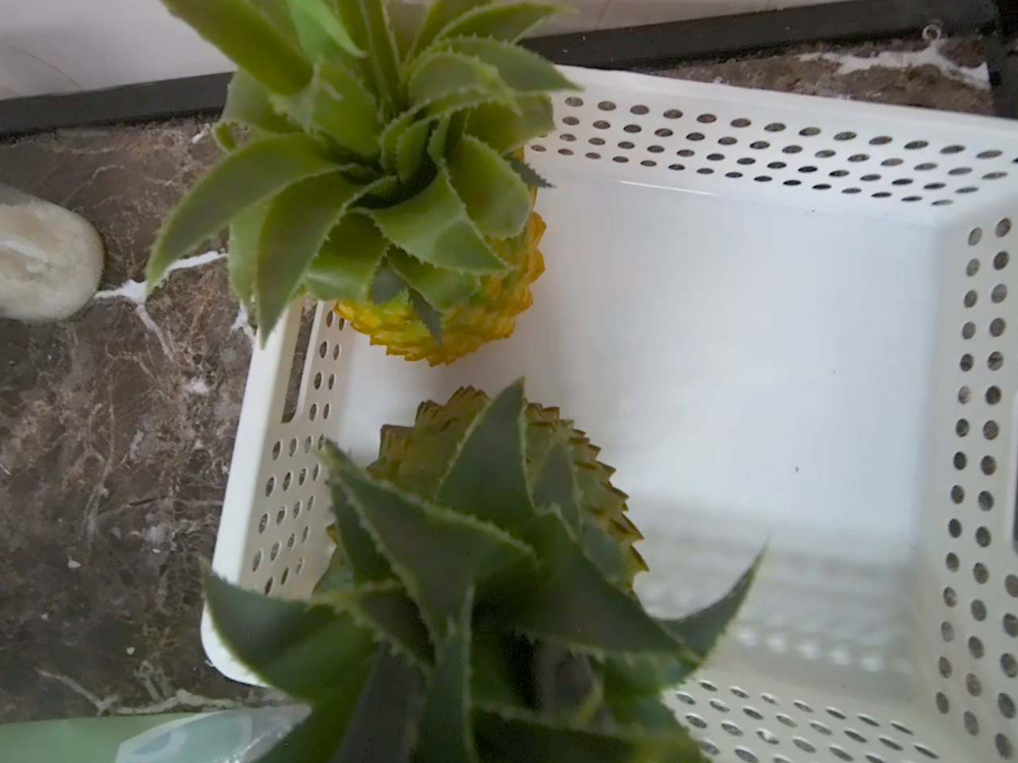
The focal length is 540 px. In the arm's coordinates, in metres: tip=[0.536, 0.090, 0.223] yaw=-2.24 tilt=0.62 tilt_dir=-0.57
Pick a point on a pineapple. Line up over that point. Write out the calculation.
Pineapple: pixel (373, 186)
Spot straight below the gripper: (509, 490)
Error right in the image ≈ -0.027 m
Error up in the image ≈ 0.086 m
Image right, in the arm's axes = (cos(yaw), sin(yaw)) = (cos(-2.24), sin(-2.24)) = (-0.620, -0.784)
Image up, in the arm's axes = (-sin(yaw), cos(yaw)) = (0.784, -0.620)
Move = error right × image right + error up × image up = -0.027 × (-0.620, -0.784) + 0.086 × (0.784, -0.620) = (0.084, -0.032) m
Target = tip + move = (0.536, 0.090) + (0.084, -0.032) = (0.620, 0.058) m
Distance to move = √(0.084² + (-0.032)²) = 0.090 m
Lined up before the move (within 0.02 m)? 0.090 ≥ 0.02, so no
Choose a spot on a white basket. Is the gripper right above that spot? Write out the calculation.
White basket: pixel (752, 326)
Spot straight below the gripper: (509, 490)
Error right in the image ≈ 0.131 m
Error up in the image ≈ 0.082 m
Image right, in the arm's axes = (cos(yaw), sin(yaw)) = (cos(-2.24), sin(-2.24)) = (-0.620, -0.784)
Image up, in the arm's axes = (-sin(yaw), cos(yaw)) = (0.784, -0.620)
Move = error right × image right + error up × image up = 0.131 × (-0.620, -0.784) + 0.082 × (0.784, -0.620) = (-0.017, -0.154) m
Target = tip + move = (0.536, 0.090) + (-0.017, -0.154) = (0.519, -0.064) m
Distance to move = √((-0.017)² + (-0.154)²) = 0.155 m
Lined up (within 0.02 m)? 0.155 ≥ 0.02, so no
